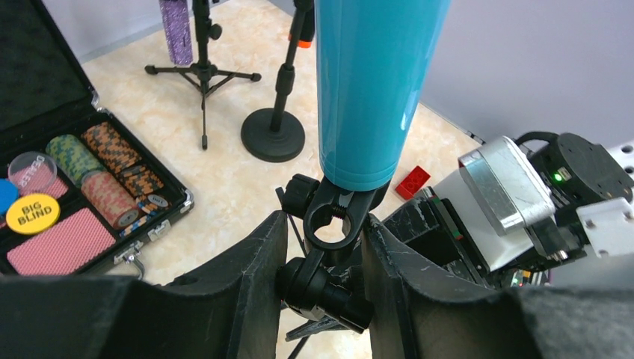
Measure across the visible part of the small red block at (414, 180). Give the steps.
Real span: about 6.6 cm
Opposite edges: (400, 196), (424, 170)
Apparent span = sqrt((424 - 400)^2 + (196 - 170)^2) = 35 px
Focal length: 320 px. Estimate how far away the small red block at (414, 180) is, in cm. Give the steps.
Distance = focal length * real span / apparent span = 320 * 6.6 / 35 = 60.3 cm
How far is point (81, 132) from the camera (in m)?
0.446
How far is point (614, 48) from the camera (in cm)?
53.4
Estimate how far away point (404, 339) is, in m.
0.064
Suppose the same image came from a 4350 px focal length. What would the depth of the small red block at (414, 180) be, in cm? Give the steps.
Distance = focal length * real span / apparent span = 4350 * 6.6 / 35 = 820.3 cm
